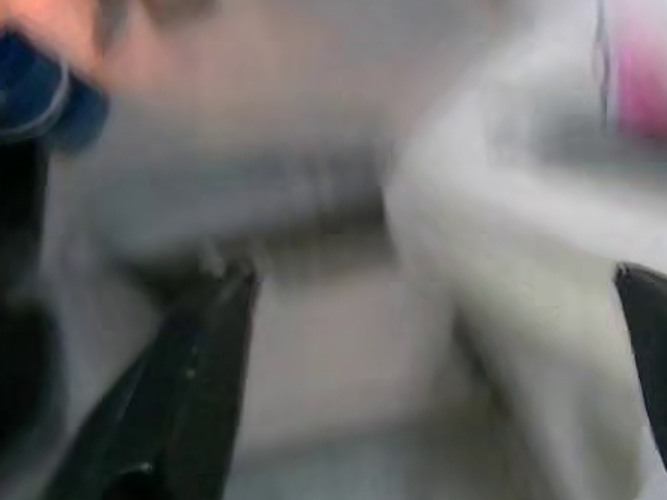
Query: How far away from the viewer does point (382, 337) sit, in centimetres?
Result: 83 centimetres
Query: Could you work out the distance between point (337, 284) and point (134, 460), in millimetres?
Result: 756 millimetres
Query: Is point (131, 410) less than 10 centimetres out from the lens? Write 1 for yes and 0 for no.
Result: 1
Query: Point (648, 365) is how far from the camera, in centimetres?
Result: 10 centimetres
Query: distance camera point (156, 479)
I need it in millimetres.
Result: 71 millimetres
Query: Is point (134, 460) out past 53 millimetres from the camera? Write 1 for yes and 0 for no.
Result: 1
